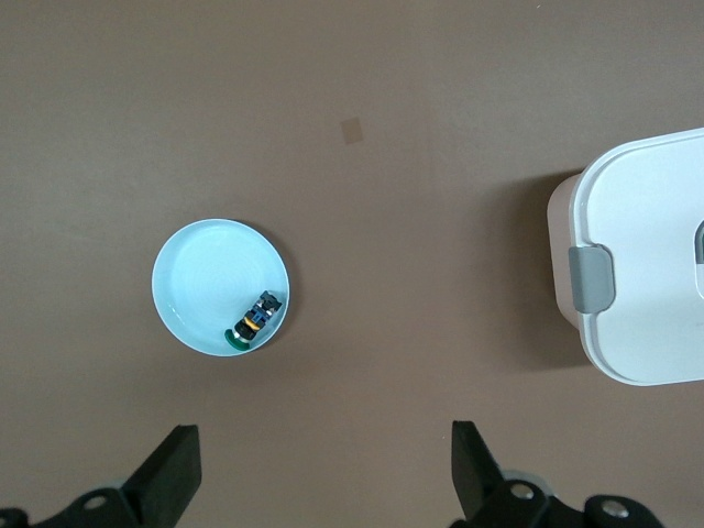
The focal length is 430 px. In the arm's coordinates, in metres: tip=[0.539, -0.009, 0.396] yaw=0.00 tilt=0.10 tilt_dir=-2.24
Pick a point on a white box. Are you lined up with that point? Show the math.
White box: pixel (644, 265)
Going straight down, the gripper lands at: (366, 264)
Error right in the image ≈ 0.267 m
Error up in the image ≈ 0.021 m
Image right, in the arm's axes = (cos(yaw), sin(yaw)) = (cos(0.00), sin(0.00)) = (1.000, 0.000)
Image up, in the arm's axes = (-sin(yaw), cos(yaw)) = (0.000, 1.000)
Move = error right × image right + error up × image up = 0.267 × (1.000, 0.000) + 0.021 × (0.000, 1.000) = (0.267, 0.021) m
Target = tip + move = (0.539, -0.009) + (0.267, 0.021) = (0.806, 0.012) m
Length of the move = √(0.267² + 0.021²) = 0.268 m
Lined up (within 0.02 m)? 0.268 ≥ 0.02, so no
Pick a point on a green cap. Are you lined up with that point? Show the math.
Green cap: pixel (252, 320)
Going straight down, the gripper lands at: (366, 264)
Error right in the image ≈ -0.145 m
Error up in the image ≈ -0.065 m
Image right, in the arm's axes = (cos(yaw), sin(yaw)) = (cos(0.00), sin(0.00)) = (1.000, 0.000)
Image up, in the arm's axes = (-sin(yaw), cos(yaw)) = (0.000, 1.000)
Move = error right × image right + error up × image up = -0.145 × (1.000, 0.000) + (-0.065) × (0.000, 1.000) = (-0.145, -0.065) m
Target = tip + move = (0.539, -0.009) + (-0.145, -0.065) = (0.394, -0.074) m
Length of the move = √((-0.145)² + (-0.065)²) = 0.159 m
Lined up (within 0.02 m)? 0.159 ≥ 0.02, so no
